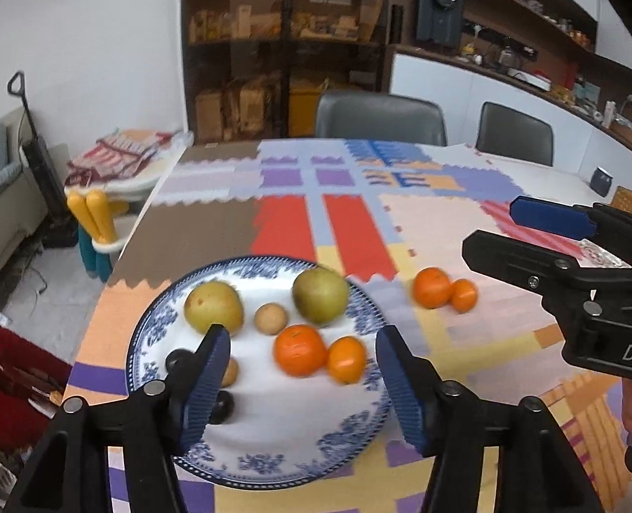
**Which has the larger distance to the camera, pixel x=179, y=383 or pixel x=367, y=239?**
Pixel x=367, y=239

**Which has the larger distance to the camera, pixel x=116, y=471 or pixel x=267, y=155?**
Pixel x=267, y=155

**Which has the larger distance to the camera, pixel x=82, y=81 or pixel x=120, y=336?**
Pixel x=82, y=81

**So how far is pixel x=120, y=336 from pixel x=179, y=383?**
8.0 inches

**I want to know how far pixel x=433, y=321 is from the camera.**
10.6 inches

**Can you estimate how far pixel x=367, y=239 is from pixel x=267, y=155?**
11.9 inches

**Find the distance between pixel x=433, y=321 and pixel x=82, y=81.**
73.5 inches

